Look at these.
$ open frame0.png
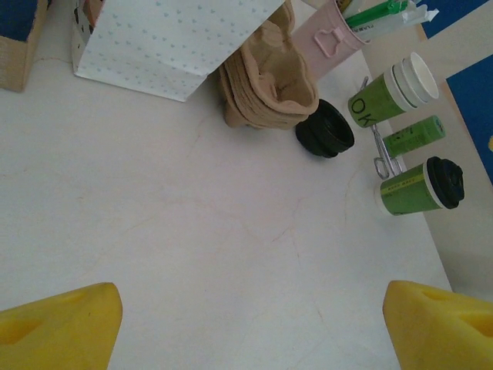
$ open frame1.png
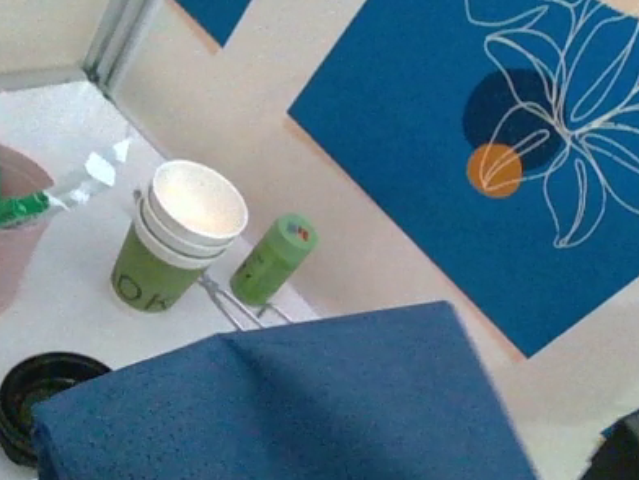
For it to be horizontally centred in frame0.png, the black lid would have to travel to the left.
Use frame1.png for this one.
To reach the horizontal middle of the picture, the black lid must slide right.
